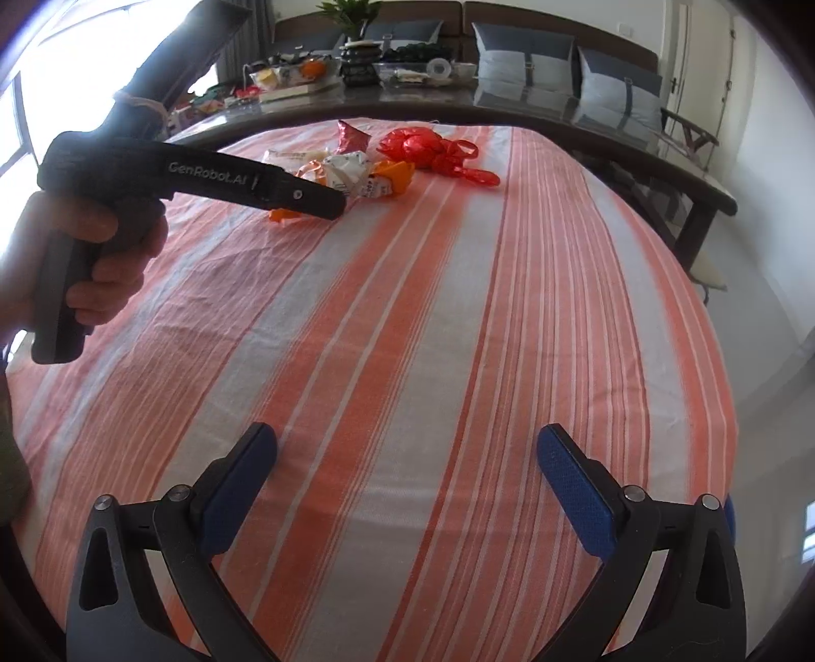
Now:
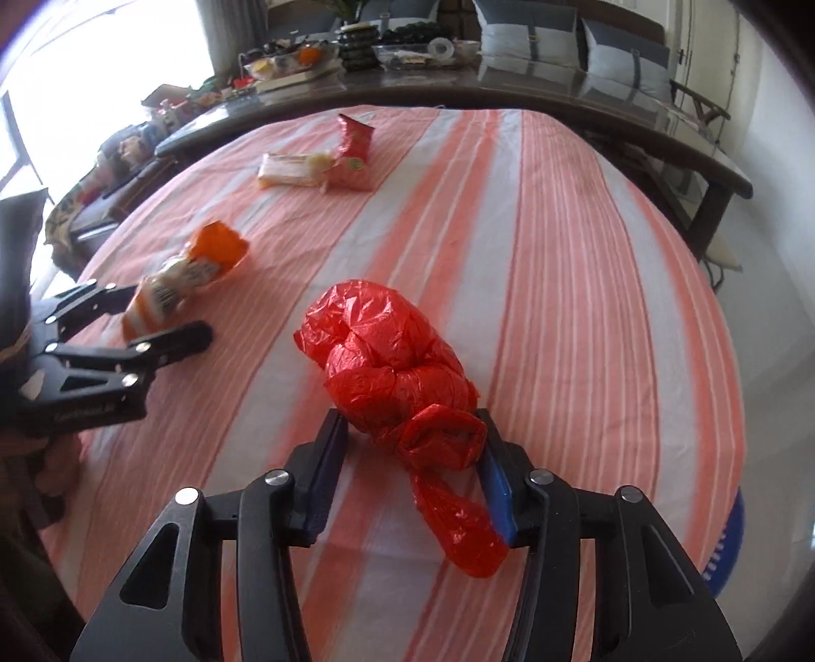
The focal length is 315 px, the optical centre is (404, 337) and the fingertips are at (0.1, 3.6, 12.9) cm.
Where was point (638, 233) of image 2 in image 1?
[619, 232]
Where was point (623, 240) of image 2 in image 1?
[604, 236]
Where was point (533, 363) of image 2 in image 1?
[516, 336]
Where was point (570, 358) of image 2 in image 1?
[553, 333]
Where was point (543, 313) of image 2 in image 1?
[526, 293]
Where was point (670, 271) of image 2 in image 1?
[650, 264]
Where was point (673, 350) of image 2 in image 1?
[654, 330]
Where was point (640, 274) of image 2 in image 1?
[620, 264]
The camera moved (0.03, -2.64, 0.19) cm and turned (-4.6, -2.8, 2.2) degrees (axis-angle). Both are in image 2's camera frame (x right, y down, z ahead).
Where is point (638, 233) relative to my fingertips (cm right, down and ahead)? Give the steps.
Match in image 1: (619, 232)
Lens distortion: large, but it mostly cancels out here
With the camera's turn undone = (619, 232) rotated by (4.6, 2.8, -2.2) degrees = (645, 189)
Disparity in y = 189 - 233 = -44 px
Pixels from centre = 189 - 337 = -148 px
Depth = (focal length · move down - pixels from centre · move ahead) / disparity = (315 · (-2.64) - (-148) · 0.19) / (-44) = (-831.6 - (-28.12)) / (-44) = -803.48 / (-44) = 18.3 cm
Right of the camera ≈ 18.1 cm
Down from the camera ≈ -8.0 cm
From the fingertips = (right, down, depth) - fingertips = (18.1, -8.0, 18.3) - (0.1, 3.6, 12.9) = (18.0, -11.6, 5.4) cm
Between the fingers? no
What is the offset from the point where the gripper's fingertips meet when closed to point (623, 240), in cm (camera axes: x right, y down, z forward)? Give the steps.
Match in image 1: (604, 236)
Lens distortion: large, but it mostly cancels out here
With the camera's turn undone = (604, 236) rotated by (4.6, 2.8, -2.2) degrees = (628, 195)
Disparity in y = 195 - 240 = -45 px
Pixels from centre = 195 - 337 = -142 px
Depth = (focal length · move down - pixels from centre · move ahead) / disparity = (315 · (-2.64) - (-142) · 0.19) / (-45) = (-831.6 - (-26.98)) / (-45) = -804.62 / (-45) = 17.9 cm
Right of the camera ≈ 15.9 cm
Down from the camera ≈ -7.0 cm
From the fingertips = (right, down, depth) - fingertips = (15.9, -7.0, 17.9) - (0.1, 3.6, 12.9) = (15.8, -10.6, 5.0) cm
Between the fingers? no
